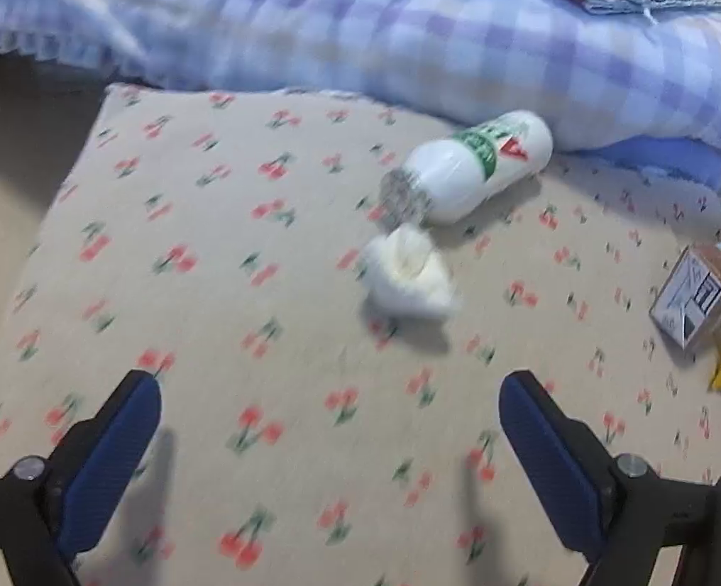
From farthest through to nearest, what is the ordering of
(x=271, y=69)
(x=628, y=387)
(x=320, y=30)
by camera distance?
(x=271, y=69)
(x=320, y=30)
(x=628, y=387)

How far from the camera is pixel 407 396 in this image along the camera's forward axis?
0.153 m

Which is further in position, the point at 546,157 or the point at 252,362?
the point at 546,157

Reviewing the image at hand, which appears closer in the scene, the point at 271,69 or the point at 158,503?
the point at 158,503

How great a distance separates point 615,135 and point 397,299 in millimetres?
193

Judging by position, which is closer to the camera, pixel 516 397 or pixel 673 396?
pixel 516 397

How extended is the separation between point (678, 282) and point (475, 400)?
0.452 feet

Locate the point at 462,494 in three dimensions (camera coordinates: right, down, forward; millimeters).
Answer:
(36, 70, 138)

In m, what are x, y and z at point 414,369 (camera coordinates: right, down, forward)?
(0.020, 0.028, 0.159)

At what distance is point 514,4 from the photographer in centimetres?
20.7

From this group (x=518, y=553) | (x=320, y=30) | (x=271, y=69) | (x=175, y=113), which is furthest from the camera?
(x=271, y=69)

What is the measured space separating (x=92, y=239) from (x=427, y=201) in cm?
14.4

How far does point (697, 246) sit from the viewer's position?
0.611 feet

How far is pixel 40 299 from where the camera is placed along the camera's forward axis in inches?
5.62

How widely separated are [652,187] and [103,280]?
35.6cm

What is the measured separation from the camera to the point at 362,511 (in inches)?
5.04

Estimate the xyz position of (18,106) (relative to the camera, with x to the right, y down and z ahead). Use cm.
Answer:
(-64.1, -33.9, 57.7)

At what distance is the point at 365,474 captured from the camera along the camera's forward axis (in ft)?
0.442

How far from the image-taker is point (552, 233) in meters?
0.222

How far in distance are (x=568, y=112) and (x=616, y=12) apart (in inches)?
2.99

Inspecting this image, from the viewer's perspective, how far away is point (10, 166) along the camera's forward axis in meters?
0.510

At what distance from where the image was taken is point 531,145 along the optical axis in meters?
0.205

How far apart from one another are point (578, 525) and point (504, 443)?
84mm
